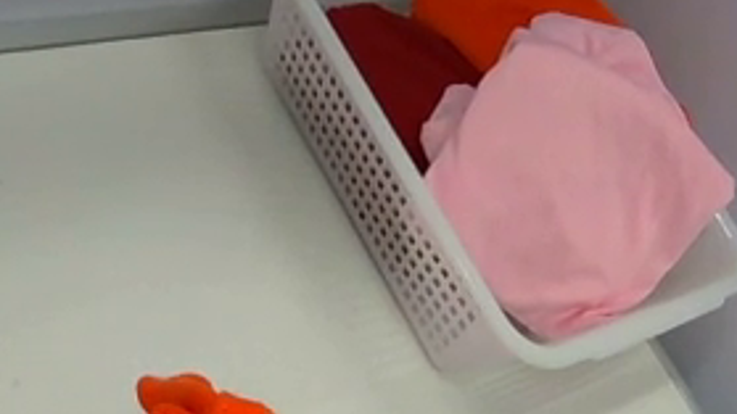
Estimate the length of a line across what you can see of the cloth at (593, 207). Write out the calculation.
Physical span ≈ 18.3 cm
Endpoints: (499, 62), (649, 293)
Apparent span = sqrt((649 - 499)^2 + (293 - 62)^2) = 275 px
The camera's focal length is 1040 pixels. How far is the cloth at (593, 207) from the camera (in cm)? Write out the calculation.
Depth = focal length * physical span / apparent span = 1040 * 18.3 / 275 = 69.2 cm
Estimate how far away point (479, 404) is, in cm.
69.1
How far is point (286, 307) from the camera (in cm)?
66.0
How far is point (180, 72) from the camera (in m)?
0.71
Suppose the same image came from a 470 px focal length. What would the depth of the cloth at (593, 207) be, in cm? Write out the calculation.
Depth = focal length * physical span / apparent span = 470 * 18.3 / 275 = 31.3 cm
